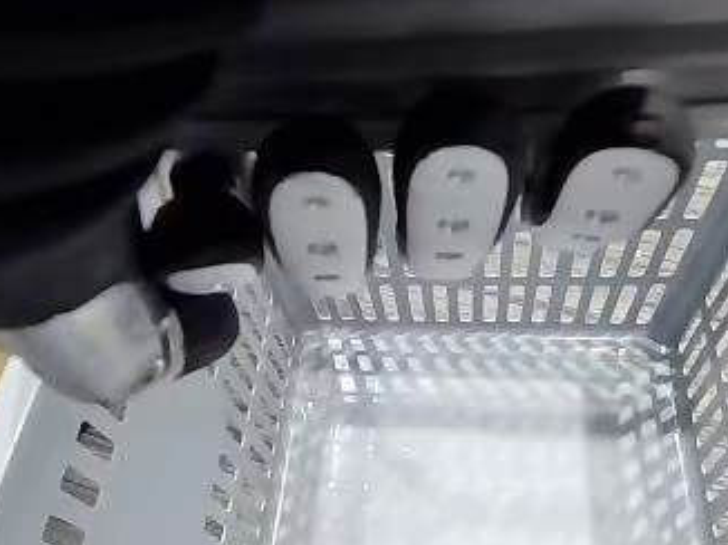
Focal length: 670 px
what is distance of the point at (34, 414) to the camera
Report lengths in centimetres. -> About 16.9 cm from the camera.
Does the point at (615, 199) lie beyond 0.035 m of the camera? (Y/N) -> Y
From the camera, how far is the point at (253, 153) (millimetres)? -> Depth: 92 mm.
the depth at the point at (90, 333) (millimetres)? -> 79 mm.
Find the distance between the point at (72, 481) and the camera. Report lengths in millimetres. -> Close to 182 mm.
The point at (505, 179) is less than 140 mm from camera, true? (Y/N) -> Y
